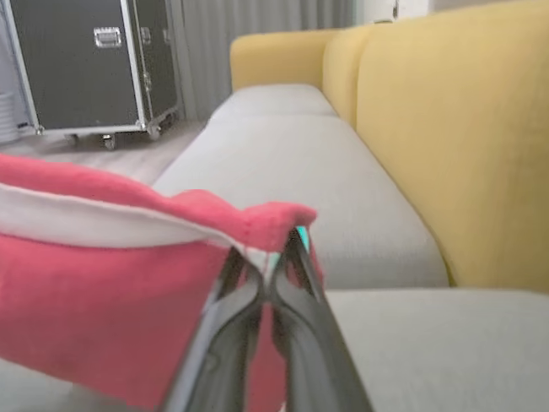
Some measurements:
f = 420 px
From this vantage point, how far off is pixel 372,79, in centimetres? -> 127.3cm
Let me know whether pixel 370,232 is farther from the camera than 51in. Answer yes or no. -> no
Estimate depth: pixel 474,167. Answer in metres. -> 0.591m
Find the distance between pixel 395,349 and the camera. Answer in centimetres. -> 36.8cm
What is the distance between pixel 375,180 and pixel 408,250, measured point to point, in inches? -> 10.1in
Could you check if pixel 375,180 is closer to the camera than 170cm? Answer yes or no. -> yes
